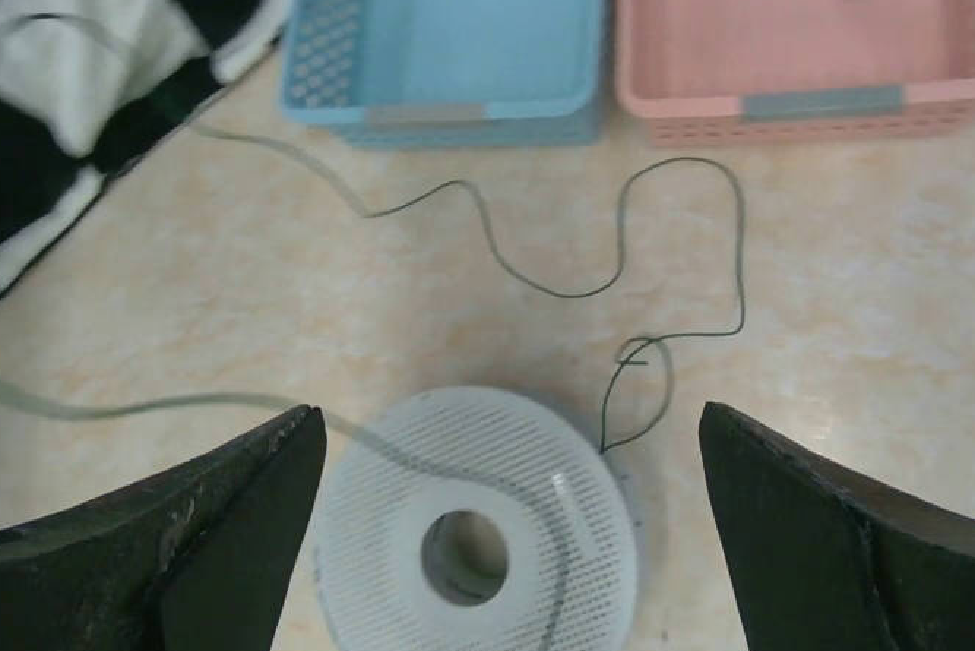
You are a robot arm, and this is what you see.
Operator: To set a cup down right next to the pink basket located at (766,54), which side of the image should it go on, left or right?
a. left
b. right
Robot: b
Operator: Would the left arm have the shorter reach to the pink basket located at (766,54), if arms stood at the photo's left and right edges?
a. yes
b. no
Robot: b
